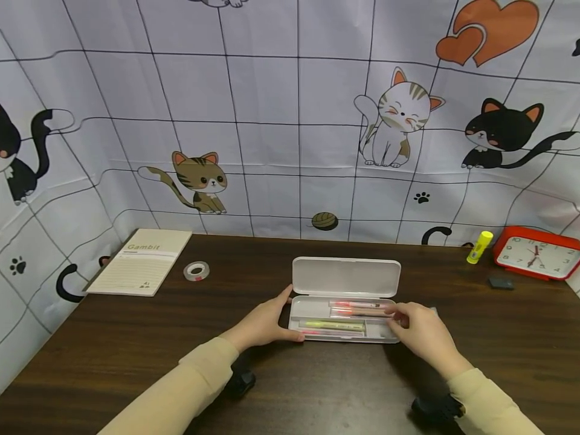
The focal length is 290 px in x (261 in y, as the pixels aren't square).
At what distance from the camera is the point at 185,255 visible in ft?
2.286

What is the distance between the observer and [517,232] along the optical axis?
0.573 m

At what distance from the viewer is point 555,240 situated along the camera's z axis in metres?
0.548

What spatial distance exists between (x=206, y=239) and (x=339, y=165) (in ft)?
1.259

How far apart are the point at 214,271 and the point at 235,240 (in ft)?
0.372

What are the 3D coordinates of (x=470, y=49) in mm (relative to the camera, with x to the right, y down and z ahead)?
(267, -277, 407)

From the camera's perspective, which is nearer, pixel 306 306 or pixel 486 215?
pixel 306 306

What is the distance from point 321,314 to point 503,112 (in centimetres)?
50.0

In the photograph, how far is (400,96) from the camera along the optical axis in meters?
0.491

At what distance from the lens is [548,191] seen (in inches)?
20.47

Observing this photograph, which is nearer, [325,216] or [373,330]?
[373,330]

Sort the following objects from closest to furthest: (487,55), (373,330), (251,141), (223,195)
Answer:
(487,55), (373,330), (251,141), (223,195)

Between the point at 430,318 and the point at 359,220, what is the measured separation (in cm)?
30.5

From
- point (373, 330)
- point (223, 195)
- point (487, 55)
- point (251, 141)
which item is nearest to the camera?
point (487, 55)

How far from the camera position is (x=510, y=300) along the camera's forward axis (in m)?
0.547

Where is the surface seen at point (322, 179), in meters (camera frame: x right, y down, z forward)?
(0.071, -0.091, 0.623)

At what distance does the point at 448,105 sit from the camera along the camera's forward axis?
497 mm

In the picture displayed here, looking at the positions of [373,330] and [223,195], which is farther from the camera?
[223,195]

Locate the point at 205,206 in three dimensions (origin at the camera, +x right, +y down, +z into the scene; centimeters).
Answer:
(-19.3, -3.0, 69.4)

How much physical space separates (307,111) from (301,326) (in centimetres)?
43.4

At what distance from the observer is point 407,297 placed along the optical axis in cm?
55.7

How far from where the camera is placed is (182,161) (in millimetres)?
623

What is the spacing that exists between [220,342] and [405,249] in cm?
48.7
